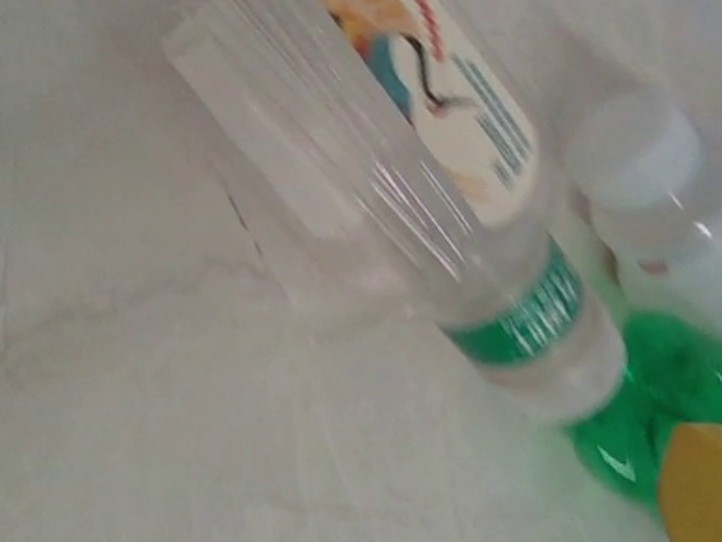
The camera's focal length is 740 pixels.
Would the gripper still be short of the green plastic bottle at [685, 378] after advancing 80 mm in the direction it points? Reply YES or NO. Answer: YES.
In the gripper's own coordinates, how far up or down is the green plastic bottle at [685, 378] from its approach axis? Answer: 77 mm down.
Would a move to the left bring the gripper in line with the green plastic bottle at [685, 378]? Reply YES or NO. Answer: NO.
